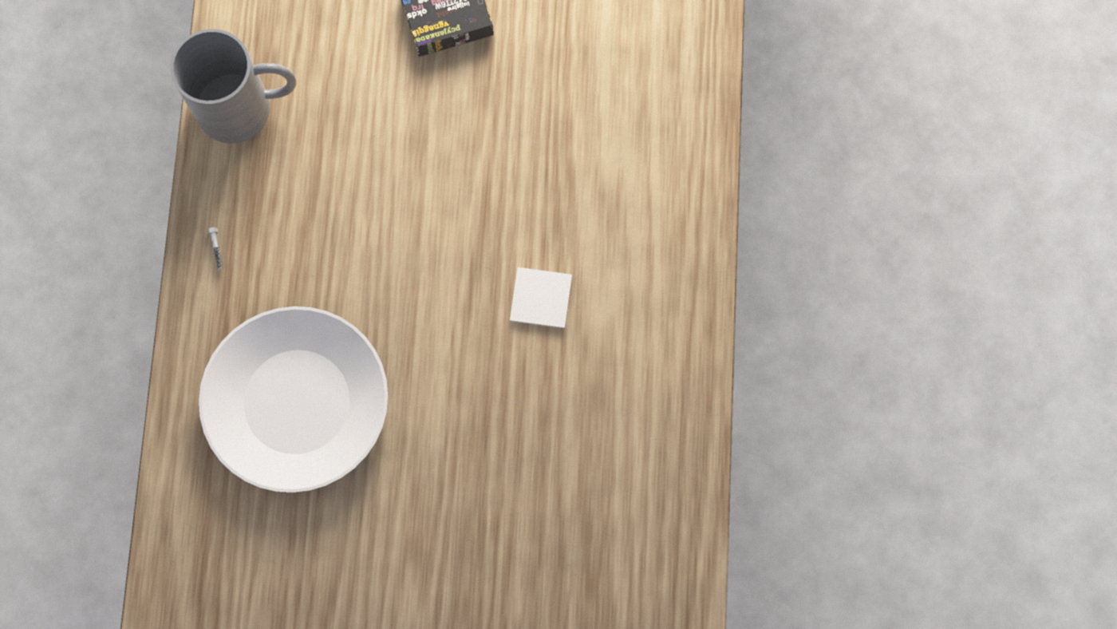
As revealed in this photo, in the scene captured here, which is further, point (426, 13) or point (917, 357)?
point (917, 357)

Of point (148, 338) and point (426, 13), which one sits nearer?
point (426, 13)

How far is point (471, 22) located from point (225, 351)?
42.9cm

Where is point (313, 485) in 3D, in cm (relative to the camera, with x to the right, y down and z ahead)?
(-24.0, 16.8, 155.4)

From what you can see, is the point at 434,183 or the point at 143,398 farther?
the point at 143,398

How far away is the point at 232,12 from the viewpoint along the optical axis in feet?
5.562

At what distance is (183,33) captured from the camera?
2.444 meters

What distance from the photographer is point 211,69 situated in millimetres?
1649

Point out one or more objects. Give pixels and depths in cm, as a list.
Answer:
- tile [540,298]: 161.9 cm
- mug [219,76]: 167.2 cm

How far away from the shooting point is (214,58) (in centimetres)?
162.9

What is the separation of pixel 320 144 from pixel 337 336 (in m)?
0.213

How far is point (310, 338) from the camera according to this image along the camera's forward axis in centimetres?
160.4

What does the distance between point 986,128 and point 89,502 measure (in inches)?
56.92

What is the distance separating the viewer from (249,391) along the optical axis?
1596 millimetres

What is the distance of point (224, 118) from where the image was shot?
1.591m

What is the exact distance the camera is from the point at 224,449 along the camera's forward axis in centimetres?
156.5

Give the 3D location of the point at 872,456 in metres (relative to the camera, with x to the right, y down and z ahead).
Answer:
(0.456, 0.206, 2.301)

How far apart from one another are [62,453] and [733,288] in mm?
1139
